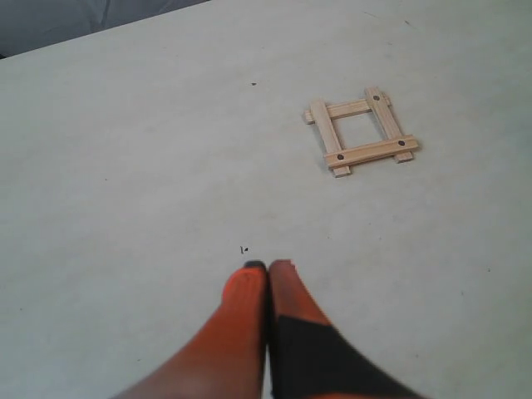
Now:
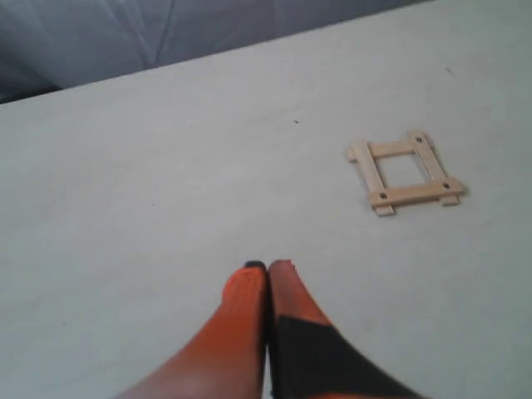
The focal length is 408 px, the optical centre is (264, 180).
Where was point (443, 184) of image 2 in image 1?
[398, 141]
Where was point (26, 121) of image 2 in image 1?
out of view
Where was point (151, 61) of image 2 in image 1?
[99, 21]
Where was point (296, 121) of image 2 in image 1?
[253, 83]
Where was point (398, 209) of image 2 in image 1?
[355, 169]
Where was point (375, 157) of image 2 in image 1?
[332, 117]
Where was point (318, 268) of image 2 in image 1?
[278, 232]
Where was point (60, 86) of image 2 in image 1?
[4, 54]
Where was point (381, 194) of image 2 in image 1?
[338, 156]
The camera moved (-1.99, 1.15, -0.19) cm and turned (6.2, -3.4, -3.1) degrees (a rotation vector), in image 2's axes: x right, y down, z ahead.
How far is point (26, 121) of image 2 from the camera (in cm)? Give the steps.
Match in image 1: out of view, so can't triangulate
Depth by eye ≈ 56.6 cm
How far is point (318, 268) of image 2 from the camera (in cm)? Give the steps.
Match in image 1: (278, 232)
Lens distortion: small
Without the rotation = (278, 232) rotated by (-6.2, 3.4, 3.1) degrees = (299, 279)
Parallax in x = 299 − 318 = -19 px
Pixels from centre = 299 − 264 = 35 px
Depth = (focal length × move right − pixels from centre × move ahead) / parallax = (408 × (-1.99) − 35 × (-0.19)) / (-19) = (-811.92 − (-6.65)) / (-19) = -805.27 / (-19) = 42.4 cm
